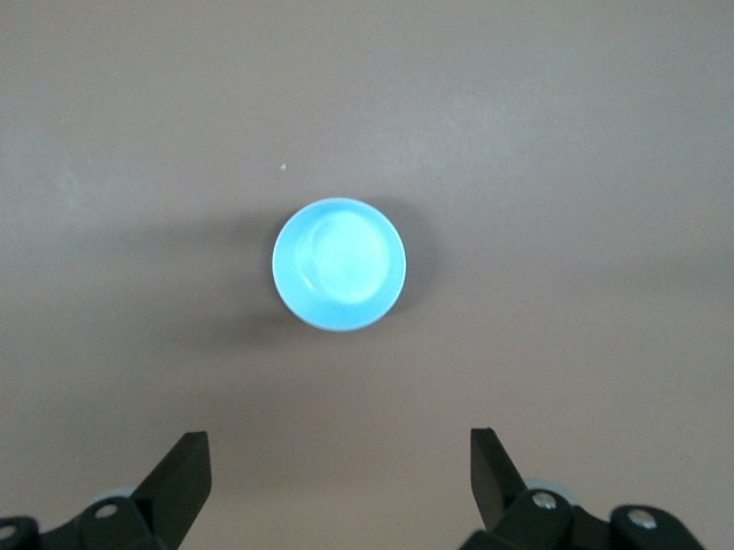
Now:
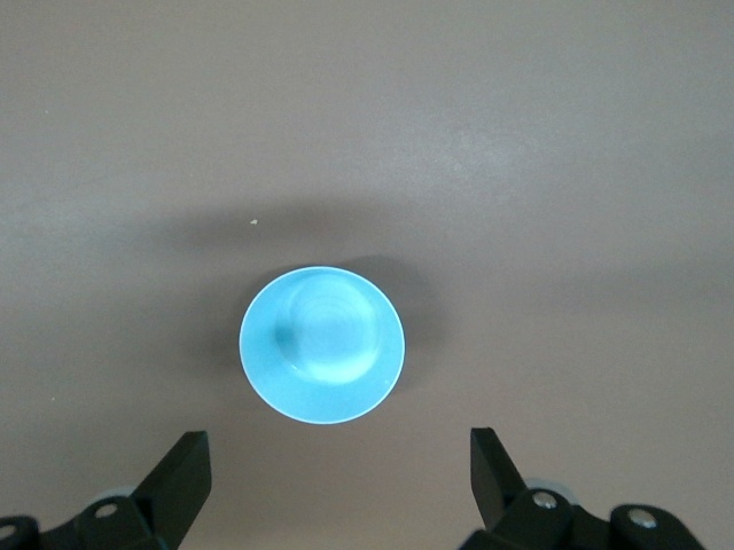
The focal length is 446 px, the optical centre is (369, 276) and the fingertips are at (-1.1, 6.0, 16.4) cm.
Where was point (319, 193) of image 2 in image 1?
[337, 142]
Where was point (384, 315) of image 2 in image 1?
[390, 244]
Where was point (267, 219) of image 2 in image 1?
[294, 164]
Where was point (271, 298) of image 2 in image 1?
[296, 229]
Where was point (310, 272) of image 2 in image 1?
[330, 205]
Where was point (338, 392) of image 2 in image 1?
[349, 310]
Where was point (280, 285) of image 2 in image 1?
[303, 219]
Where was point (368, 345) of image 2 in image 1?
[376, 271]
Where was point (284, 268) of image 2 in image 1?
[307, 206]
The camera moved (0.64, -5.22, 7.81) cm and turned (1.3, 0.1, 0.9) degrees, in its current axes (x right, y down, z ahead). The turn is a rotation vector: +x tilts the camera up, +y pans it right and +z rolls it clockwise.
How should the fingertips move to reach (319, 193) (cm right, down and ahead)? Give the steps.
Match in image 1: (337, 142)
Lens distortion: small
With the camera's turn undone = (337, 142) rotated by (-1.3, -0.1, -0.9) degrees = (334, 153)
Shift in y = 153 - 193 = -40 px
Pixels from centre = 153 - 276 = -123 px
Depth = (focal length * move down - pixels from centre * move ahead) / shift = (446 * (-5.22) - (-123) * 7.81) / (-40) = (-2328.12 - (-960.63)) / (-40) = -1367.49 / (-40) = 34.2 cm
Right of the camera ~ -3.9 cm
Down from the camera ~ -6.5 cm
Offset = (right, down, depth) - fingertips = (-3.9, -6.5, 34.2) - (-1.1, 6.0, 16.4) = (-2.8, -12.5, 17.8) cm
Is that point where the fingertips would close? no
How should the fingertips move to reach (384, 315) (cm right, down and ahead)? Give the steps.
Match in image 1: (390, 244)
Lens distortion: small
With the camera's turn undone = (390, 244) rotated by (-1.3, -0.1, -0.9) degrees = (389, 254)
Shift in y = 254 - 315 = -61 px
Pixels from centre = 254 - 276 = -22 px
Depth = (focal length * move down - pixels from centre * move ahead) / shift = (446 * (-5.22) - (-22) * 7.81) / (-61) = (-2328.12 - (-171.82)) / (-61) = -2156.3 / (-61) = 35.3 cm
Right of the camera = (x - centre x) * depth / focal length = (384 - 369) * 35.3 / 446 = 1.2 cm
Down from the camera = (y - centre y) * depth / focal length = (315 - 276) * 35.3 / 446 = 3.1 cm
Offset = (right, down, depth) - fingertips = (1.2, 3.1, 35.3) - (-1.1, 6.0, 16.4) = (2.3, -2.9, 18.9) cm
Is that point where the fingertips would close? no
